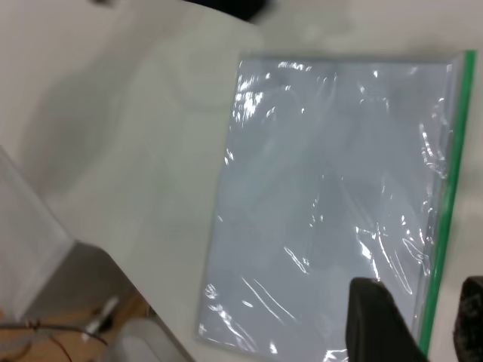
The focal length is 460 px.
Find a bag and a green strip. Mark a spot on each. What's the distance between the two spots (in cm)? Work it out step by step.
Bag: at (324, 188), depth ≈ 46.7 cm
Green strip: at (450, 188), depth ≈ 42.1 cm
Gap in the image plane ≈ 10.5 cm
Depth gap = 46.7 − 42.1 = 4.6 cm
Total distance = √(gap in the image plane² + depth gap²) = √(10.5² + 4.6²) = 11.5 cm
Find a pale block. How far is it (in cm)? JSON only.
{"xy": [29, 248], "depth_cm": 62.7}
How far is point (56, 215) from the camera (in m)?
0.611
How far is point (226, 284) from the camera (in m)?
0.509
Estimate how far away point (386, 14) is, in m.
0.448
